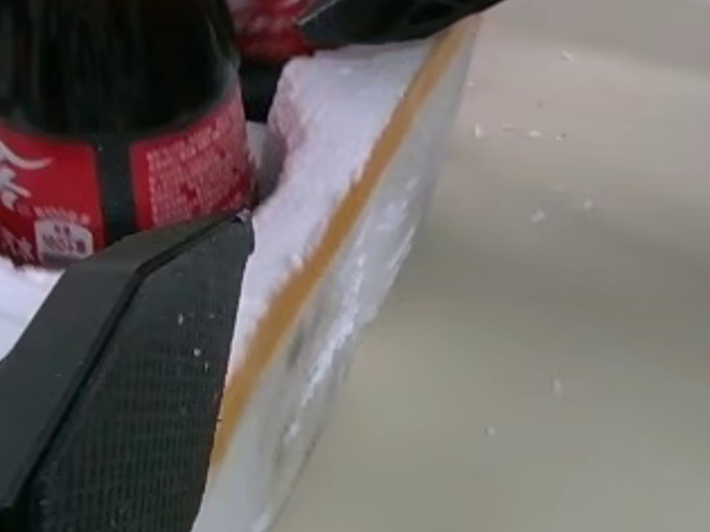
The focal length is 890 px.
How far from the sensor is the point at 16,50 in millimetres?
151

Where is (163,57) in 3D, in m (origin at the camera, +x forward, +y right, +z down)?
(0.155, -0.033, -0.036)

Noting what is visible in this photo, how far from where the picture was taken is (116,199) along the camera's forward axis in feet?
0.542

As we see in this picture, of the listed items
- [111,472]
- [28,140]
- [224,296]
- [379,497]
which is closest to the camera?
[111,472]

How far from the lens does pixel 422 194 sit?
0.280 metres

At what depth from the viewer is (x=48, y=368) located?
70 mm

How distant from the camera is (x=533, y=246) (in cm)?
30.1

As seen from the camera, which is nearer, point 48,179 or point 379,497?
point 48,179

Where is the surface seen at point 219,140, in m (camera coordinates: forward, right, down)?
(0.174, -0.026, -0.024)

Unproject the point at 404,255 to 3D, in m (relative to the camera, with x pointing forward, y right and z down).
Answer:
(0.289, 0.017, -0.004)

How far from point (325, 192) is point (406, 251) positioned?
0.116 metres

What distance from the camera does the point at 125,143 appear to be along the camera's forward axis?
16.0 centimetres

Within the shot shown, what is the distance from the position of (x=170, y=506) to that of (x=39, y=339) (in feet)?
0.065

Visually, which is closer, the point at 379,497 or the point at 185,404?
the point at 185,404

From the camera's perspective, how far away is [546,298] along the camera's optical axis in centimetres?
28.6

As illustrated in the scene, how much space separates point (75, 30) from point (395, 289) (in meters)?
0.156

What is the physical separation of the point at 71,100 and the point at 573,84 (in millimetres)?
260

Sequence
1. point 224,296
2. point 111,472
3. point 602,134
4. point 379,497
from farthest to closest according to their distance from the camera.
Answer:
1. point 602,134
2. point 379,497
3. point 224,296
4. point 111,472

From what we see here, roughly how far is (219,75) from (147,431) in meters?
0.103

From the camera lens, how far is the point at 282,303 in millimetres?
168

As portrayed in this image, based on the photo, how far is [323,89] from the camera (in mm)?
195

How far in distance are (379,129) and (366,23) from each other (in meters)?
0.027
